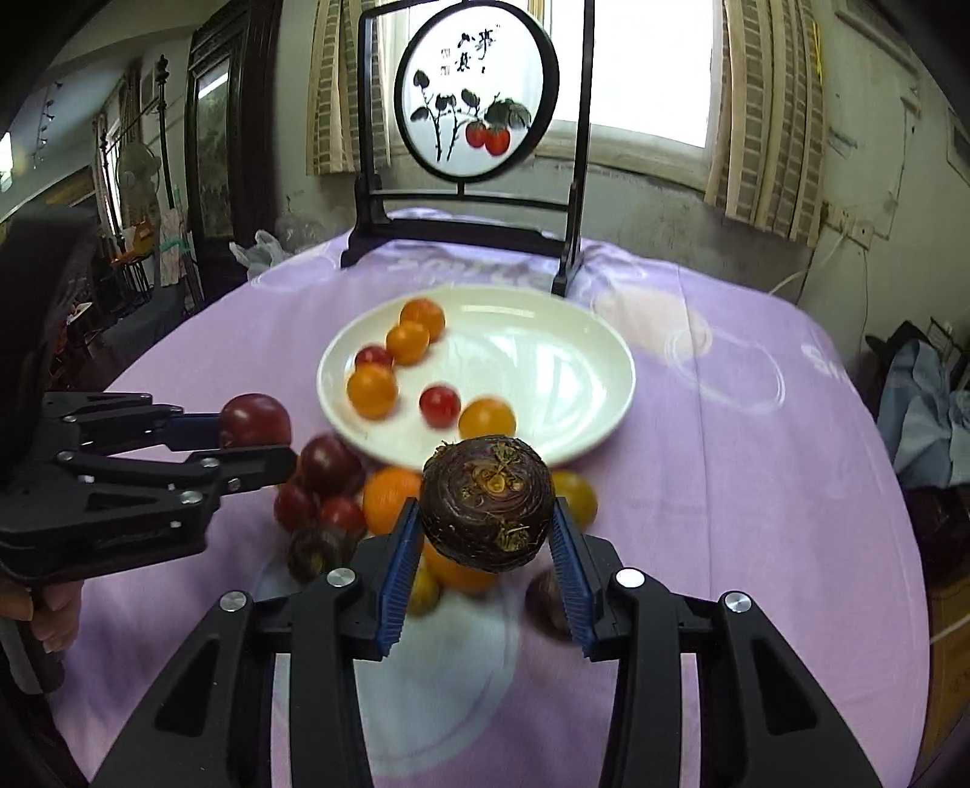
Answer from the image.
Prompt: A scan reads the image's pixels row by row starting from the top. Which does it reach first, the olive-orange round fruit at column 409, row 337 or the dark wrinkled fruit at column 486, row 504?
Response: The olive-orange round fruit

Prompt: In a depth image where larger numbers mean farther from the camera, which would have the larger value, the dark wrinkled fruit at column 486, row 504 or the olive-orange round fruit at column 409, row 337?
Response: The olive-orange round fruit

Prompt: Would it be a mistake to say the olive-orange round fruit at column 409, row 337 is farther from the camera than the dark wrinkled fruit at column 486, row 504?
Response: No

